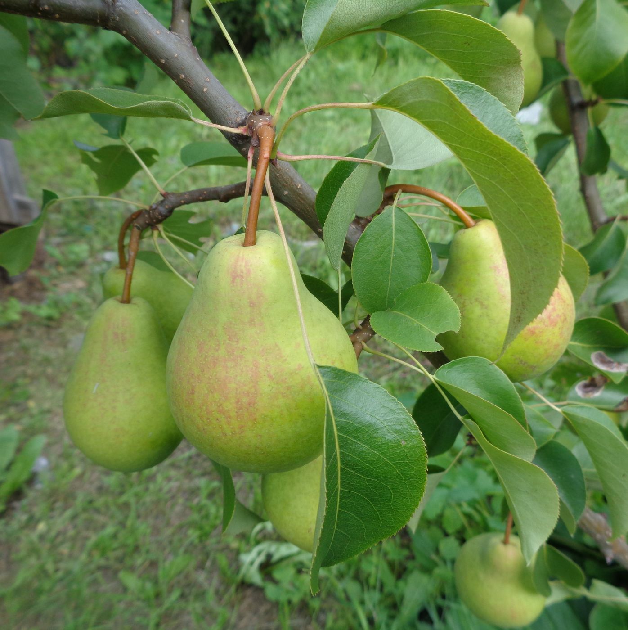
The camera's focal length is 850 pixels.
sensor-to-green leaf @ (500, 192) distance: 28.9 cm.
camera-nearest of the small unripe pear @ (493, 308) and the pear stem @ (259, 181): The pear stem.
estimated width of the small unripe pear @ (493, 308): 6.5 cm.
the pear stem @ (259, 181) real-world length: 4.8 cm.
the green pear @ (253, 360) width, estimated: 7.4 cm.
